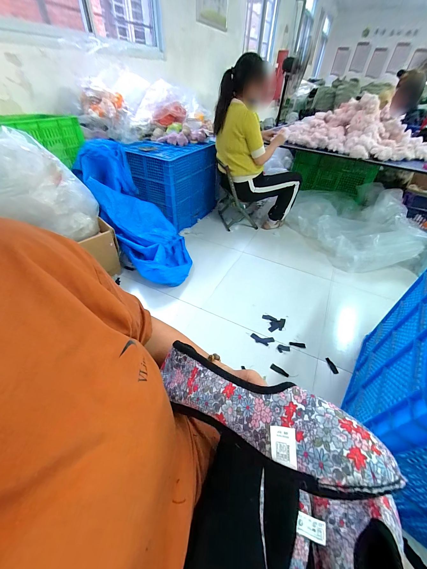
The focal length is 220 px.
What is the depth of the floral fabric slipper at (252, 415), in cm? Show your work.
Edge pixels: (171, 348), (401, 489)
Physical size across the line of sight ≈ 28.4 cm
Size in pixels = √((401 − 171)² + (489 − 348)²) = 270 px
Distance from the camera = focal length × physical size / size in pixels = 220 × 28.4 / 270 = 23.1 cm
